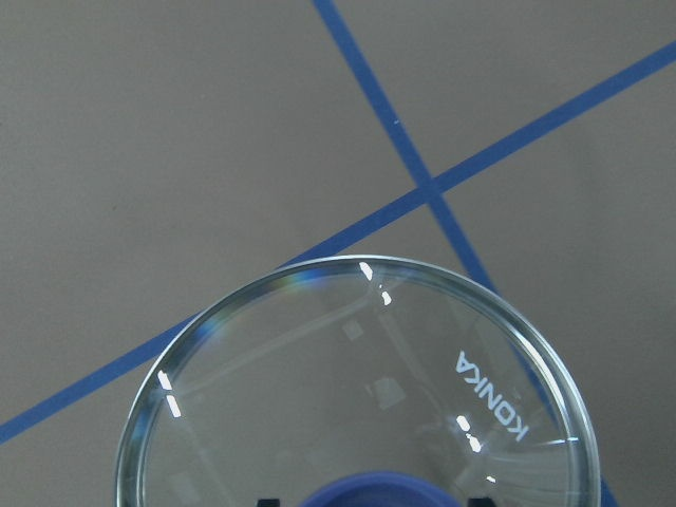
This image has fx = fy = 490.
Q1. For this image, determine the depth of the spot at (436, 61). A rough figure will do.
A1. Somewhere near 0.28 m.

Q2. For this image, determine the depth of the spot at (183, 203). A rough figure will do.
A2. Somewhere near 0.29 m.

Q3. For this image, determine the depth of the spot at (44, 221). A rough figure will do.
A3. Somewhere near 0.29 m.

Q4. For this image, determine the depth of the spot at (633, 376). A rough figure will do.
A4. Somewhere near 0.29 m.

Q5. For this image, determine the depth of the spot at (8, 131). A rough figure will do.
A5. Somewhere near 0.29 m.

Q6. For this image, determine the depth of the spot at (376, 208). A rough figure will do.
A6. Somewhere near 0.29 m.

